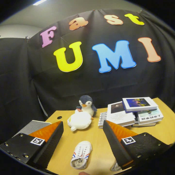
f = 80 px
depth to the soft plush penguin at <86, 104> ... 570 mm
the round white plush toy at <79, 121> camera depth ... 483 mm
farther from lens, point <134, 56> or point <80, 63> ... point <80, 63>
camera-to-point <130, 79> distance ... 624 mm
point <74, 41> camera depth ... 672 mm
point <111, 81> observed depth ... 684 mm
